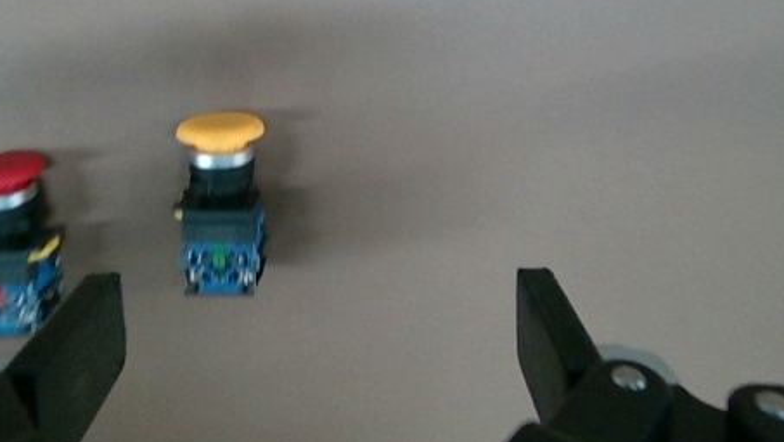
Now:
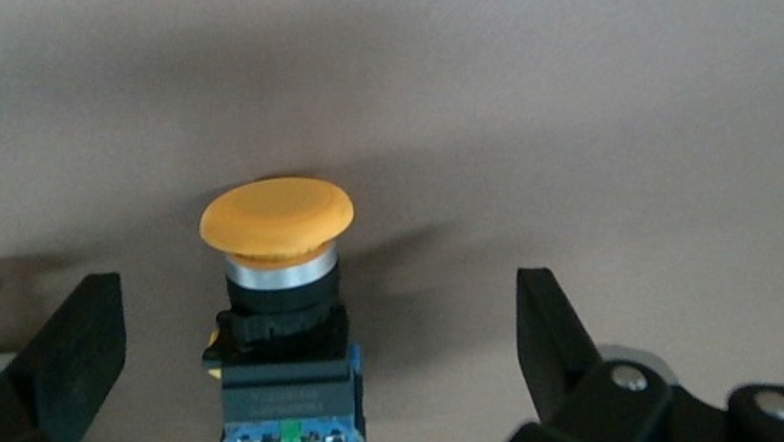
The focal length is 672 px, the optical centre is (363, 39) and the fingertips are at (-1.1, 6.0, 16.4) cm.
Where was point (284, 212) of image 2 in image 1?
[224, 127]
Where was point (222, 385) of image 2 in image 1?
[182, 223]
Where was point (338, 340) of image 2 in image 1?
[249, 201]
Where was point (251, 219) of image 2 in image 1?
[205, 129]
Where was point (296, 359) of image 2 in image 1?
[224, 208]
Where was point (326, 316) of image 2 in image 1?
[244, 187]
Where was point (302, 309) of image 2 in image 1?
[230, 182]
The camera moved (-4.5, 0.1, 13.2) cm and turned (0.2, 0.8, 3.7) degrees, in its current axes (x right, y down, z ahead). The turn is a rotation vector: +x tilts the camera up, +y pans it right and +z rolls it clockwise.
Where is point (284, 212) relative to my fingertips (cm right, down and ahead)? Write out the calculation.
In image 1: (224, 127)
Lens distortion: small
Corrected for the turn = (224, 127) rotated by (-0.2, -0.8, -3.7) degrees = (220, 139)
Parallax in y = 139 − 212 = -73 px
Pixels from centre = 139 − 39 = 100 px
Depth = (focal length × move down − pixels from centre × move ahead) ÷ parallax = (672 × 0.1 − 100 × 13.2) ÷ (-73) = (67.2 − 1320) ÷ (-73) = -1252.8 ÷ (-73) = 17.2 cm
Right of the camera = (x − centre x) × depth ÷ focal length = (284 − 363) × 17.2 ÷ 672 = -2.0 cm
Down from the camera = (y − centre y) × depth ÷ focal length = (212 − 39) × 17.2 ÷ 672 = 4.4 cm
From the fingertips = (right, down, depth) − fingertips = (-2.0, 4.4, 17.2) − (-1.1, 6.0, 16.4) = (-0.9, -1.6, 0.8) cm
If I closed now, would that point be between the fingertips? maybe
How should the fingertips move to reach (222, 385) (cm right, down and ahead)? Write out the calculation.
In image 1: (182, 223)
Lens distortion: small
Corrected for the turn = (182, 223) rotated by (-0.2, -0.8, -3.7) degrees = (184, 238)
Parallax in y = 238 − 385 = -147 px
Pixels from centre = 238 − 39 = 199 px
Depth = (focal length × move down − pixels from centre × move ahead) ÷ parallax = (672 × 0.1 − 199 × 13.2) ÷ (-147) = (67.2 − 2626.8) ÷ (-147) = -2559.6 ÷ (-147) = 17.4 cm
Right of the camera = (x − centre x) × depth ÷ focal length = (222 − 363) × 17.4 ÷ 672 = -3.7 cm
Down from the camera = (y − centre y) × depth ÷ focal length = (385 − 39) × 17.4 ÷ 672 = 9.0 cm
From the fingertips = (right, down, depth) − fingertips = (-3.7, 9.0, 17.4) − (-1.1, 6.0, 16.4) = (-2.6, 3.0, 1.0) cm
If I closed now, would that point be between the fingertips? no
